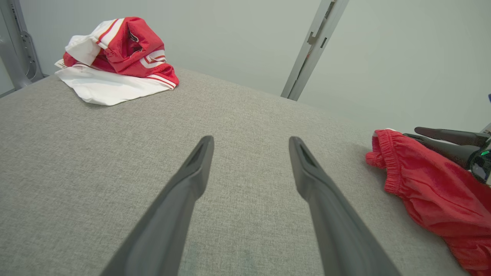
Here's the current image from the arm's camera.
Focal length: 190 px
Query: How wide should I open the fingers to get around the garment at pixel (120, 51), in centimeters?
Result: I'd put it at 16.9 cm.
